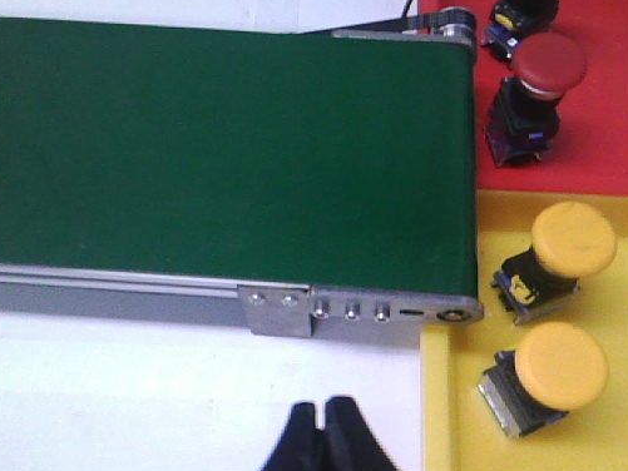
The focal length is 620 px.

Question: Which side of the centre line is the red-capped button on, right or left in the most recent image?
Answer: right

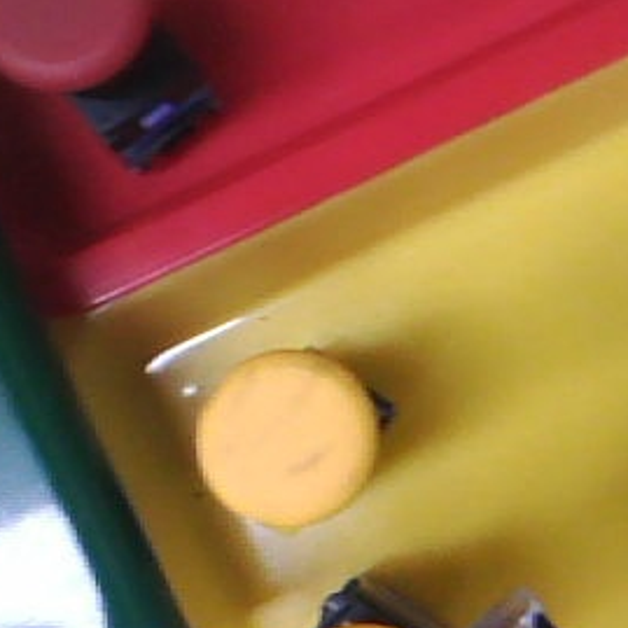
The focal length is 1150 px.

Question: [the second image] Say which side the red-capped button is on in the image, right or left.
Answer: left

